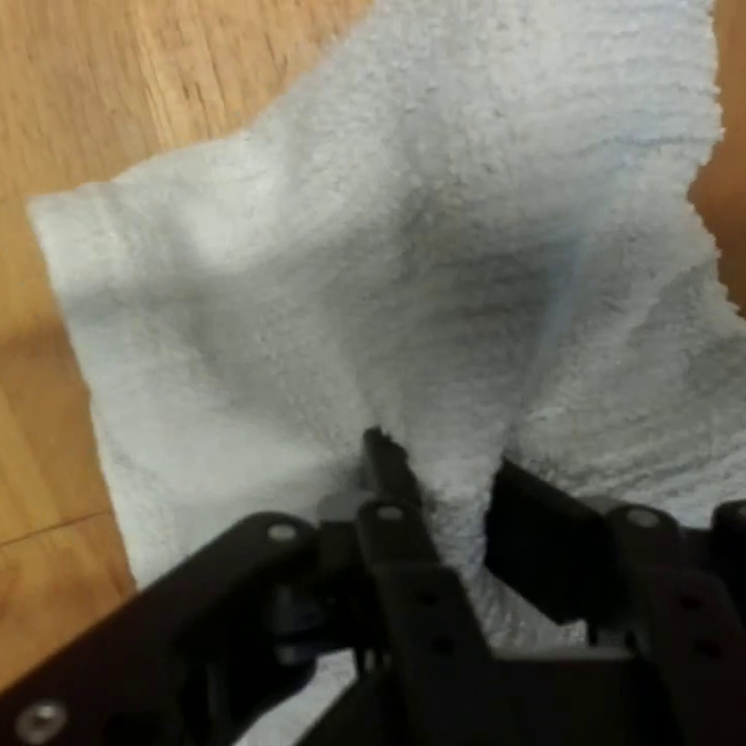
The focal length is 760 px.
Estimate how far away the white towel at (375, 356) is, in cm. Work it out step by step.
Actual span ≈ 15.2 cm
Edges: (98, 454), (713, 238)
Apparent span = √((713 − 98)² + (454 − 238)²) = 652 px
Distance from the camera = focal length × actual span / apparent span = 760 × 15.2 / 652 = 17.7 cm
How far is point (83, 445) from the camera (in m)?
0.219
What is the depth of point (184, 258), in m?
0.181
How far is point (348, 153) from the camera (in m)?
0.169
